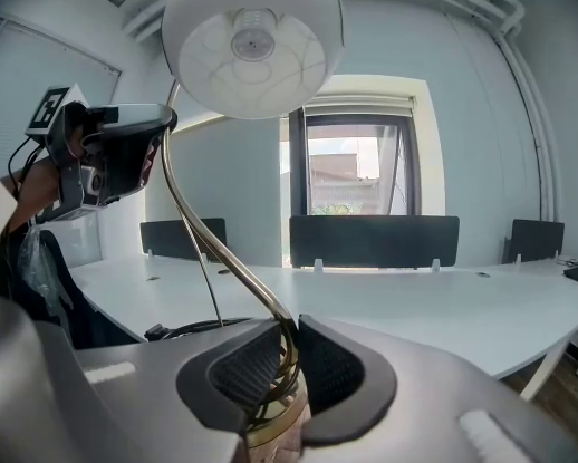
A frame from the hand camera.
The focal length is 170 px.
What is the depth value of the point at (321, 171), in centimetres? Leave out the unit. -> 108.7
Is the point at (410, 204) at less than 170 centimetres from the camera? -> yep
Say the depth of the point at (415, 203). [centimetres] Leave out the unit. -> 87.7
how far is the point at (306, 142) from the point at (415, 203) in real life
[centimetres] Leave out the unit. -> 79.0
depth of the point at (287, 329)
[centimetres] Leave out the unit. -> 9.8
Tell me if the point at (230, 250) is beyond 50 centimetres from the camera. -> yep
